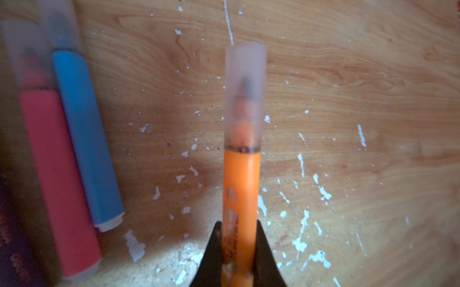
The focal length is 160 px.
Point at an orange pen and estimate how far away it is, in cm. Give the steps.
Location: (233, 216)
Endpoints: (224, 164), (259, 165)
Span in pixels = sqrt((259 - 224)^2 + (165 - 164)^2) = 35 px
Real span: about 1.4 cm
Depth = focal length * real span / span in pixels = 160 * 1.4 / 35 = 6.4 cm
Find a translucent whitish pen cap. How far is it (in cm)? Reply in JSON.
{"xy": [56, 10], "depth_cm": 9.5}
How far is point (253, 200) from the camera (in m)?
0.065
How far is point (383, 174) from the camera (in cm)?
21.3
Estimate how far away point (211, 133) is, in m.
0.132
